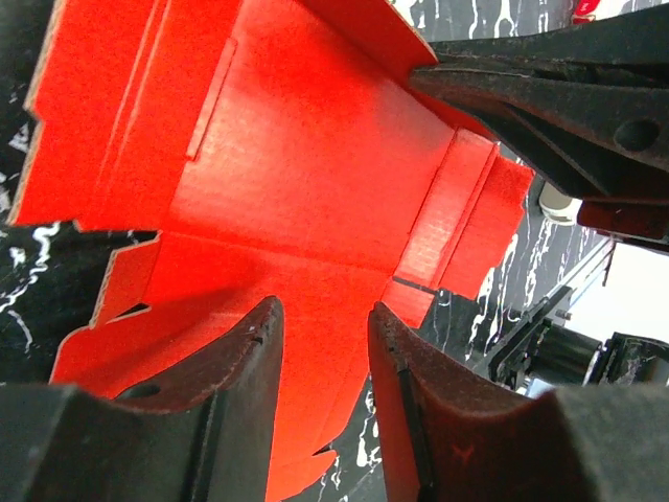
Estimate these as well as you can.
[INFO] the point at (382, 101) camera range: 0.178 m
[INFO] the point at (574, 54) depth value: 0.124 m
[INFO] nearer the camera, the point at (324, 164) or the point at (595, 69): The point at (595, 69)
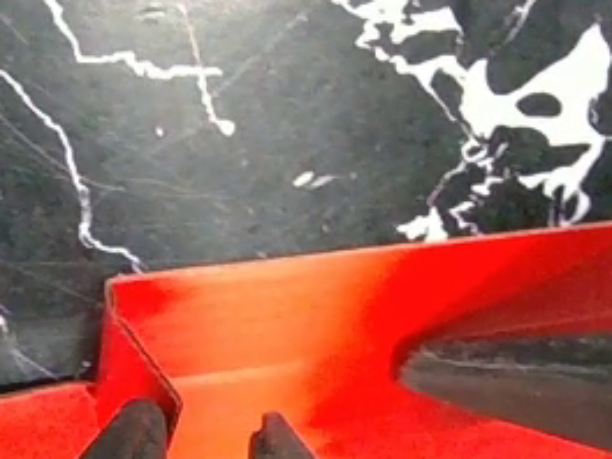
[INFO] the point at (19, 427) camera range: 0.168 m
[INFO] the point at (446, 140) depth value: 0.171 m
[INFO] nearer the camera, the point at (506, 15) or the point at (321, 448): The point at (506, 15)
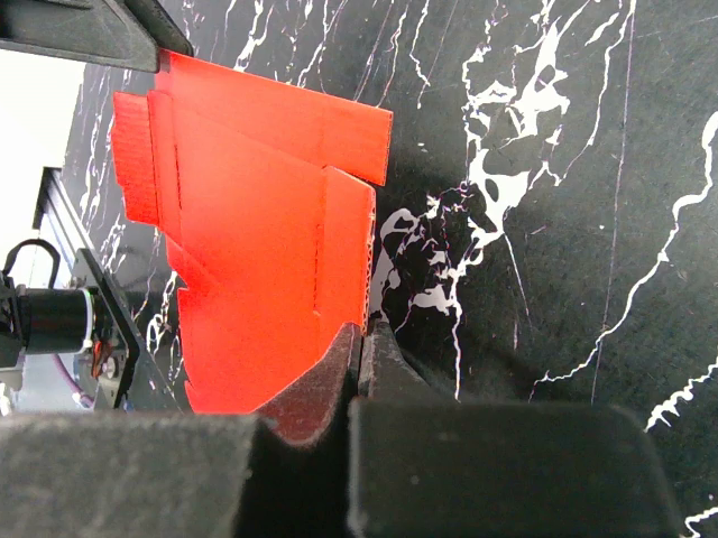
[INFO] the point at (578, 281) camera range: 0.156 m
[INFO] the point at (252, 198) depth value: 0.198 m
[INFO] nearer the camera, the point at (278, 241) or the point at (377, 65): The point at (278, 241)
